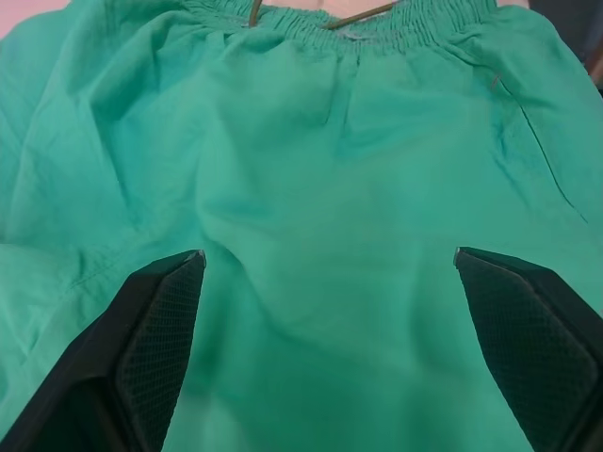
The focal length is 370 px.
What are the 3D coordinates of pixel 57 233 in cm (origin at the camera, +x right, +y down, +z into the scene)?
(-11.1, 0.2, 16.6)

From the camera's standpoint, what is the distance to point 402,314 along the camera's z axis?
0.137 metres

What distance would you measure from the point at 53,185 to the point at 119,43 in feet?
0.301

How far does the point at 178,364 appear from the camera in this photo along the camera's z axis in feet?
0.275

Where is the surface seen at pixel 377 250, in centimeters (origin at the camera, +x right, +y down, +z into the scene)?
(3.0, 0.9, 15.1)

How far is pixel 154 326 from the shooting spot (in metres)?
0.070

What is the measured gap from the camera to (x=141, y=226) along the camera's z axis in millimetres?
168

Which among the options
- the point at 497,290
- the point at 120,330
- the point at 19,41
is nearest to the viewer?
the point at 120,330

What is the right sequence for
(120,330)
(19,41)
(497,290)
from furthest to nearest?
1. (19,41)
2. (497,290)
3. (120,330)

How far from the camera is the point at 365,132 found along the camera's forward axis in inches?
7.22

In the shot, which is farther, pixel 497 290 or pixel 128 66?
pixel 128 66

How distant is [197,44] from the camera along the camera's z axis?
0.692ft

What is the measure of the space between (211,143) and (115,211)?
55 millimetres

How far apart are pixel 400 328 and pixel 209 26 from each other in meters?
0.202

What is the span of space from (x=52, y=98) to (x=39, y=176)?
4.6cm

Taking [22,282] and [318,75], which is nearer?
[22,282]

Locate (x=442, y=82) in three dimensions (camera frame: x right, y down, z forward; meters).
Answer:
(0.072, -0.076, 0.190)

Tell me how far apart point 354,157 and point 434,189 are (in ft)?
0.130

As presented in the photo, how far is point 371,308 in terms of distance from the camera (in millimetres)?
139

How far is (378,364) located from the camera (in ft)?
0.421

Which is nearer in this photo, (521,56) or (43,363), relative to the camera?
(43,363)

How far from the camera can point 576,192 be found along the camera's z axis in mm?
155

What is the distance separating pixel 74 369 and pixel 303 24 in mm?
234
